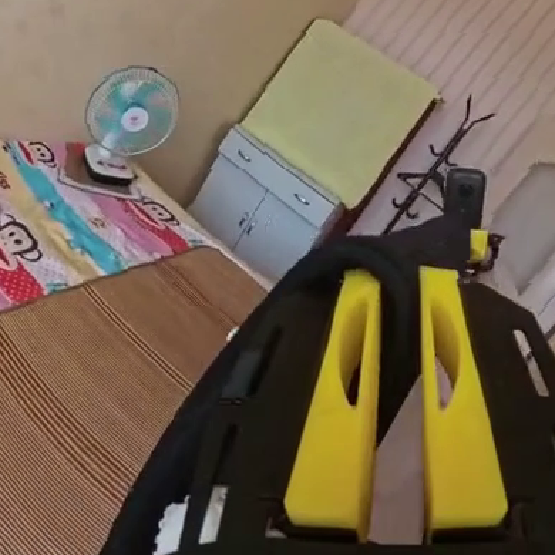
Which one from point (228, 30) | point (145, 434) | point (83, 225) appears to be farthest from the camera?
point (228, 30)

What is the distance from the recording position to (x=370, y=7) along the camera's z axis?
2.320 metres

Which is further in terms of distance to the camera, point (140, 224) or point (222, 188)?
point (222, 188)

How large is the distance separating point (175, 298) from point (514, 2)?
2649 mm

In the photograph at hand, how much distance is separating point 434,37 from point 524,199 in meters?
1.268

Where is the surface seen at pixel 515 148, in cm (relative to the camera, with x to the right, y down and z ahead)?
(149.8, -86.2, 218.4)

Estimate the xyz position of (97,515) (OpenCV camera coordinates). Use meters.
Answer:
(-0.342, 0.399, 0.615)

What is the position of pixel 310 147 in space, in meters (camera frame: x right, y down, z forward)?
(0.188, -0.831, 2.504)

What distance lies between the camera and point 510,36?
1.995 metres

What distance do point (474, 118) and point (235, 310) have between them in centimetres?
199.9

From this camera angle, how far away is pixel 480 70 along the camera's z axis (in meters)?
2.140

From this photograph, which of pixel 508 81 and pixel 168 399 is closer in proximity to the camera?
pixel 168 399

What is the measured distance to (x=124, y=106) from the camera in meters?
1.432

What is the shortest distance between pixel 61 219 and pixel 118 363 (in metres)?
0.594

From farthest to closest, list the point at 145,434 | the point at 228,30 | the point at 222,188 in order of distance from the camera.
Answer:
the point at 222,188 > the point at 228,30 > the point at 145,434

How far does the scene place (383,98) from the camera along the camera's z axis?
7.428 ft

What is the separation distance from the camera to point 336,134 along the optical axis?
242.6 cm

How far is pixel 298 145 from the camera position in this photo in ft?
8.315

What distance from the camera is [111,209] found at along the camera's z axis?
1.463 meters

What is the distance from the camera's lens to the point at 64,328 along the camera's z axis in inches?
36.83

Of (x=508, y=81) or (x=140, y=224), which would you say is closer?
(x=140, y=224)

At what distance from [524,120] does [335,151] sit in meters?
1.259

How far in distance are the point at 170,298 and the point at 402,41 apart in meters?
2.214
